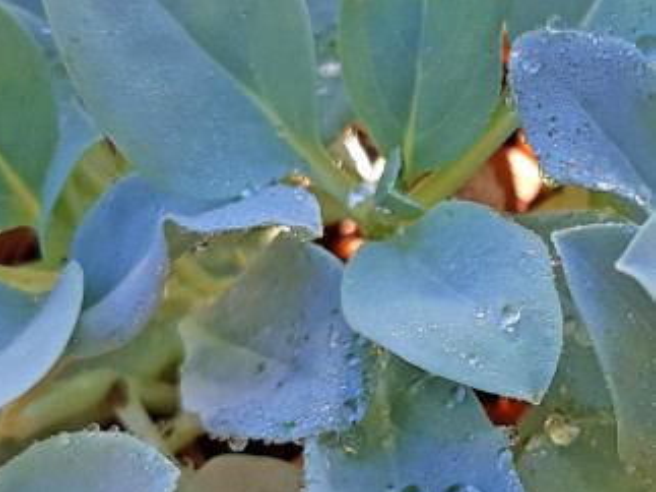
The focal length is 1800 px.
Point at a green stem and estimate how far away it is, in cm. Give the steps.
Position in the image: (468, 159)
Edges: (421, 202), (514, 112)
Apparent size = √((514 - 421)² + (202 - 112)²) = 129 px
Physical size ≈ 1.9 cm
Distance = focal length · physical size / apparent size = 1800 · 1.9 / 129 = 26.5 cm
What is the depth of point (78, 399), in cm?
29.3
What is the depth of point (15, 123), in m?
0.245
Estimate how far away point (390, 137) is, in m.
0.248
